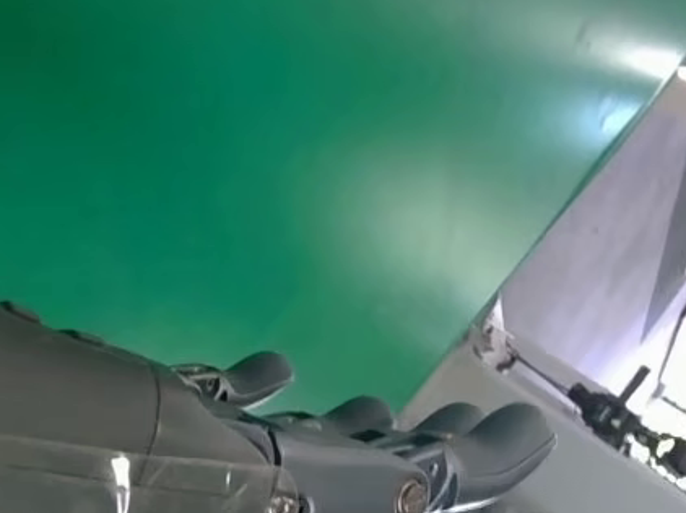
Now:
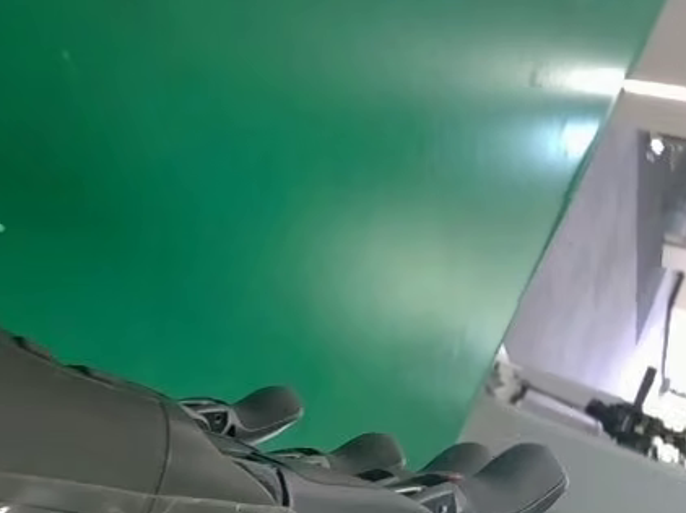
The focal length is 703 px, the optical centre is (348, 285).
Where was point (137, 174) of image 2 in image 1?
[119, 33]
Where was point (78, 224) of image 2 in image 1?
[45, 70]
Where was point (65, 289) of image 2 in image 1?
[21, 135]
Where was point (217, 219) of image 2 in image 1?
[201, 103]
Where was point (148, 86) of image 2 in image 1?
out of view
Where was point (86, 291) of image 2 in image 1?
[45, 143]
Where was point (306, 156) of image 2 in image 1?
[312, 60]
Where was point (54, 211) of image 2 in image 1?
[20, 50]
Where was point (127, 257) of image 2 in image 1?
[95, 118]
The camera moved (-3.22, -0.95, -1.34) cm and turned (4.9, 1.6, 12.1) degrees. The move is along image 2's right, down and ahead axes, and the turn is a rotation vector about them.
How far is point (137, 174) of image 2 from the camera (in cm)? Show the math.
Same point in image 1: (119, 33)
Lens distortion: small
Corrected for the turn = (119, 33) rotated by (-4.9, -1.6, -12.1) degrees = (62, 151)
Parallax in x = 62 - 137 = -75 px
Pixels from centre = 62 - 348 = -286 px
Depth = (focal length × move right - pixels from centre × move ahead) / parallax = (703 × (-3.22) - (-286) × (-1.34)) / (-75) = (-2263.66 - 383.24) / (-75) = -2646.9 / (-75) = 35.3 cm
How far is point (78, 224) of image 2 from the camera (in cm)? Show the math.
Same point in image 1: (45, 70)
Lens distortion: small
Corrected for the turn = (45, 70) rotated by (-4.9, -1.6, -12.1) degrees = (-5, 201)
Parallax in x = -5 - 78 = -83 px
Pixels from centre = -5 - 348 = -353 px
Depth = (focal length × move right - pixels from centre × move ahead) / parallax = (703 × (-3.22) - (-353) × (-1.34)) / (-83) = (-2263.66 - 473.02) / (-83) = -2736.68 / (-83) = 33.0 cm
